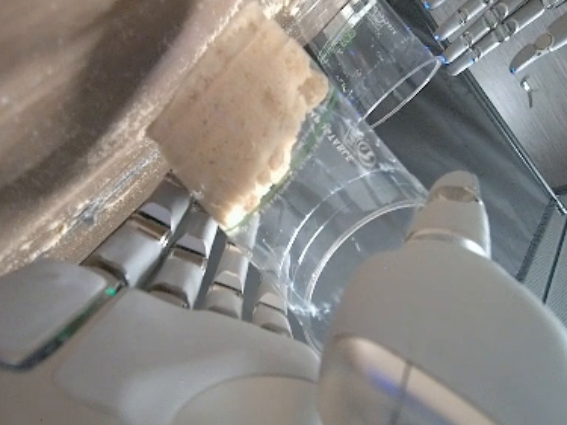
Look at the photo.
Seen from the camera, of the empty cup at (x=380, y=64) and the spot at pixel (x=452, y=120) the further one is the spot at pixel (x=452, y=120).
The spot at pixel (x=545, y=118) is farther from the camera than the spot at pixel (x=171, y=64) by 1.77m.
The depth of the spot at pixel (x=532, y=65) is 1.81m.
